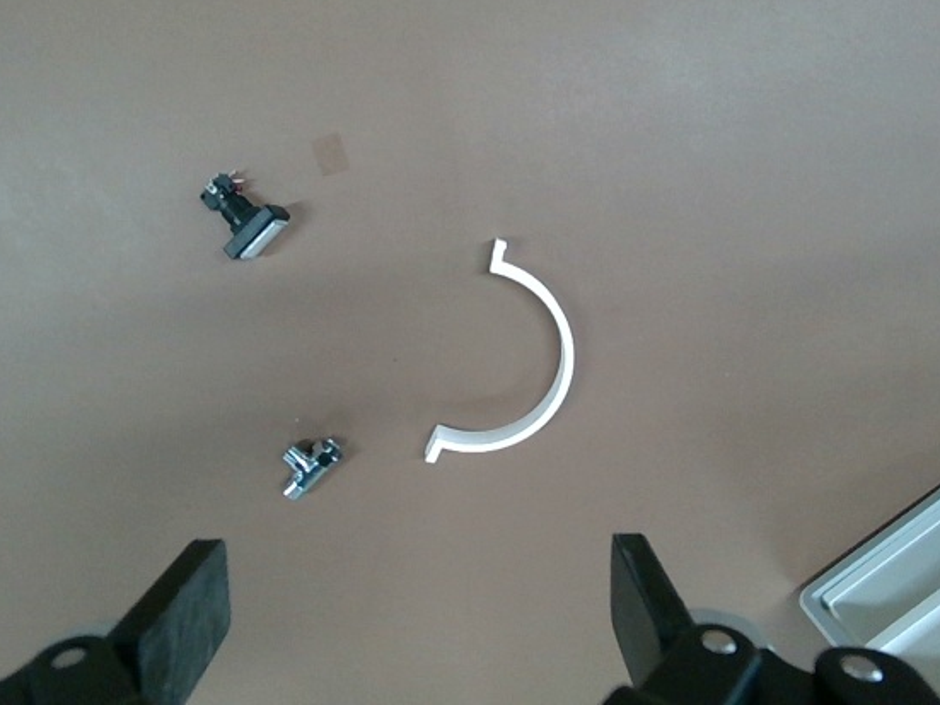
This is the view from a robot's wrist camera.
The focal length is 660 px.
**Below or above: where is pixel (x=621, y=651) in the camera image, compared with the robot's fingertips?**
Below.

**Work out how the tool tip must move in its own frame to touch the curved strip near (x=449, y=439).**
Left 0.1 inches, down 3.4 inches and forward 15.1 inches.

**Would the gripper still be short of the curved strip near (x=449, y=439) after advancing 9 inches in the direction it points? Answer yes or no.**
Yes.

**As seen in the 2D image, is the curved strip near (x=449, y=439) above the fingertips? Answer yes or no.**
Yes.

